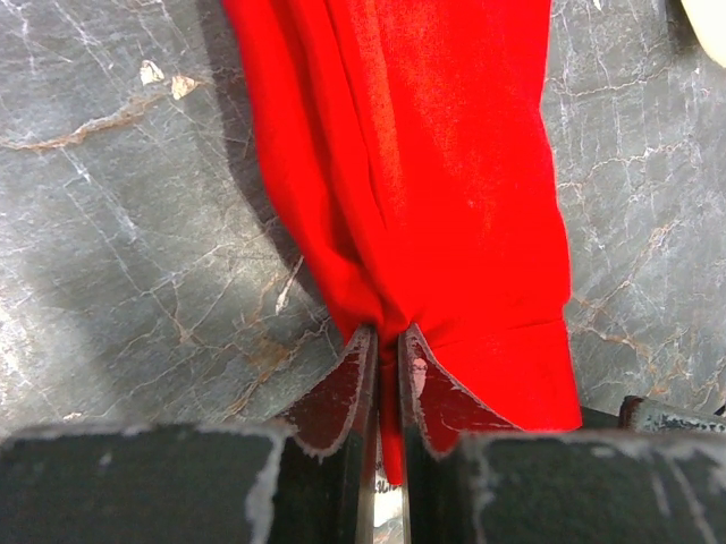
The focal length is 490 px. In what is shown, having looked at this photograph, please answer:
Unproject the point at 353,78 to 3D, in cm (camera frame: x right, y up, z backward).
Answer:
(-0.2, 4.8, -12.2)

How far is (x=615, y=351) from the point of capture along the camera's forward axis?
0.719 ft

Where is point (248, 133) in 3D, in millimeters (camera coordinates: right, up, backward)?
(-29, 36, -130)

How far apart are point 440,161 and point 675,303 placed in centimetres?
17.6

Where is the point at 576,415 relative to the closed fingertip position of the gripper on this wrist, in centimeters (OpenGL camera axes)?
(7.2, -3.4, -2.8)

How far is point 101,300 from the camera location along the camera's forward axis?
0.389ft

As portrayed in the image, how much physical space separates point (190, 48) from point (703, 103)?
24.0 centimetres

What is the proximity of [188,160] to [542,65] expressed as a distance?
0.12 meters

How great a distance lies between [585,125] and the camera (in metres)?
0.19

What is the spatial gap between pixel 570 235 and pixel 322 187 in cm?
11.6

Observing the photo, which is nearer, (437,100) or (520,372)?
(437,100)

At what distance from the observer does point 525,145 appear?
0.15 metres

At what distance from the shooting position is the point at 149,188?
0.12 meters

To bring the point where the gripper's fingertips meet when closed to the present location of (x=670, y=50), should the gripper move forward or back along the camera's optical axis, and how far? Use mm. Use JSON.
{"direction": "forward", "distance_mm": 64}

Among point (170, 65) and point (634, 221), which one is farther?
point (634, 221)

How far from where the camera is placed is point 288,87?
12.2cm

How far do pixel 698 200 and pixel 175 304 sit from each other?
0.25 m

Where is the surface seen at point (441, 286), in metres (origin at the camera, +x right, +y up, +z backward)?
(0.024, -0.004, -0.145)

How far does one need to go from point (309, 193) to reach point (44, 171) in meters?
0.06

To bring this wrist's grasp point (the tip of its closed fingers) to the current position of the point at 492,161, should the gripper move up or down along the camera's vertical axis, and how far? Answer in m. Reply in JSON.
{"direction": "up", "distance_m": 0.053}

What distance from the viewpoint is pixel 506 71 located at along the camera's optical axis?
14.6cm

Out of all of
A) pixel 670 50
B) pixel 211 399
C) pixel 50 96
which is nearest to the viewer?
pixel 50 96

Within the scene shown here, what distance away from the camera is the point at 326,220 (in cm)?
12.7

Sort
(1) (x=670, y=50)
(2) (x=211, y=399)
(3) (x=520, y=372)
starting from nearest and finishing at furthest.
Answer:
(2) (x=211, y=399), (3) (x=520, y=372), (1) (x=670, y=50)

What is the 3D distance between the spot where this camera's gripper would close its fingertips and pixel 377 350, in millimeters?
32

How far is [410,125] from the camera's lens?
13.4 centimetres
